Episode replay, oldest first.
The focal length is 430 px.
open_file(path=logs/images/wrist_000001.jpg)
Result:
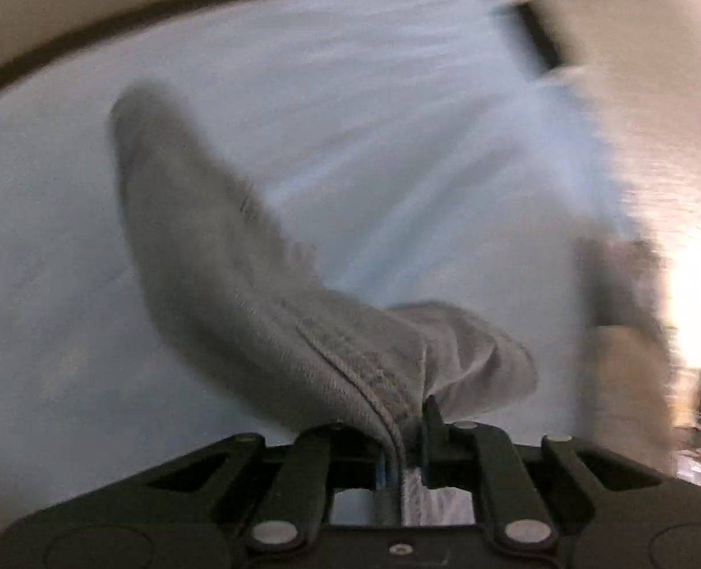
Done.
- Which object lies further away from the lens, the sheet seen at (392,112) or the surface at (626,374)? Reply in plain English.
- The surface at (626,374), by depth.
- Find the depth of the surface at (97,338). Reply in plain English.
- 24.3 centimeters or so.
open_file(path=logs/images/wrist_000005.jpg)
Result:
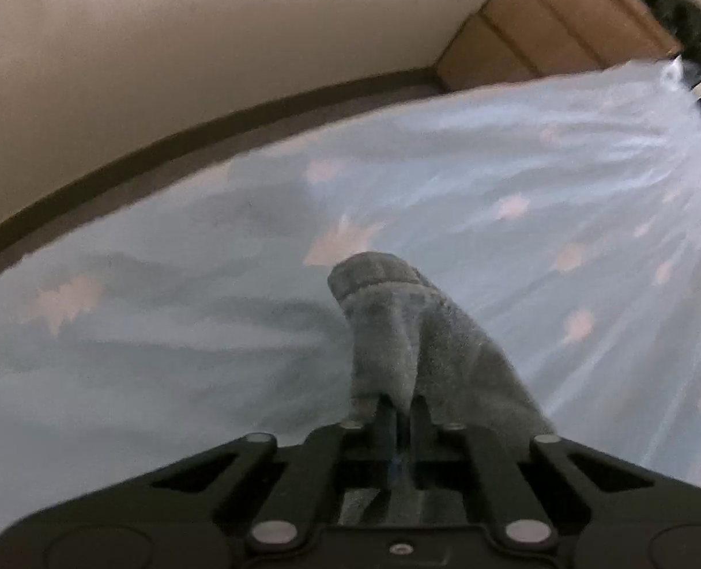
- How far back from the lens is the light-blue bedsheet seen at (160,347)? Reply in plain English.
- Depth: 18.5 centimeters.
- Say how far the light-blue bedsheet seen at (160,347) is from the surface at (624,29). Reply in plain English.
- ~96.2 centimeters
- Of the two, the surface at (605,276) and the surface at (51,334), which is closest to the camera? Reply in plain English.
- The surface at (51,334) is closest.
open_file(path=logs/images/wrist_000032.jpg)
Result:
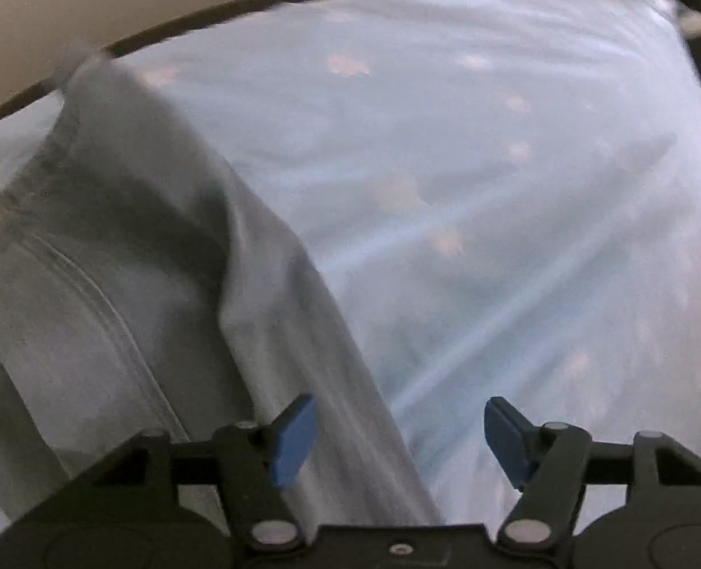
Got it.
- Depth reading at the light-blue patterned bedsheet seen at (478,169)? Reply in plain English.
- 34.3 centimeters from the camera.
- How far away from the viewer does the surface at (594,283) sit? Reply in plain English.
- Roughly 38.3 centimeters.
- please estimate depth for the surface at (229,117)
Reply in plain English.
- About 27.2 centimeters.
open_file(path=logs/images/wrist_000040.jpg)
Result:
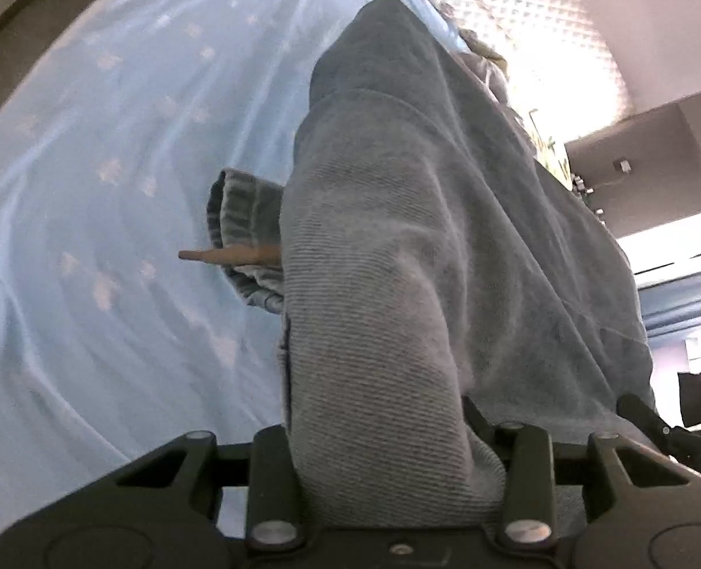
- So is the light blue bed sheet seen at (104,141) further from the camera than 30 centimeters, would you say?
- yes
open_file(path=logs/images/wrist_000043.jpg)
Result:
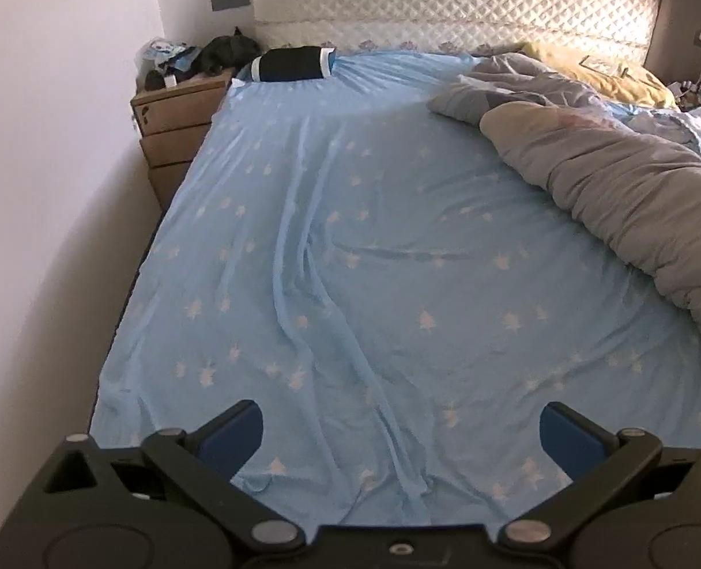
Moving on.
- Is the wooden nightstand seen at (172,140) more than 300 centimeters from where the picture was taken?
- no
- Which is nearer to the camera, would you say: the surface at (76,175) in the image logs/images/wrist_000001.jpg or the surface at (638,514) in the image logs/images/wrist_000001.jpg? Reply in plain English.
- The nearer one is the surface at (638,514) in the image logs/images/wrist_000001.jpg.
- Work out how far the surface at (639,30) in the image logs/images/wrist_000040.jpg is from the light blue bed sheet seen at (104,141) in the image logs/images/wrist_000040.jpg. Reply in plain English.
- Best guess: 183.1 centimeters.
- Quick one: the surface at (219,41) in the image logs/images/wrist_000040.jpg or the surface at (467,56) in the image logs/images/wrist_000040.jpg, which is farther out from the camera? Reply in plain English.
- Farther: the surface at (467,56) in the image logs/images/wrist_000040.jpg
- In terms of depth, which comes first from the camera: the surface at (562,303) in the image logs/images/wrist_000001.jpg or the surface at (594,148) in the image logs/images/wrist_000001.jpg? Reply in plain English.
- Going with the surface at (562,303) in the image logs/images/wrist_000001.jpg.
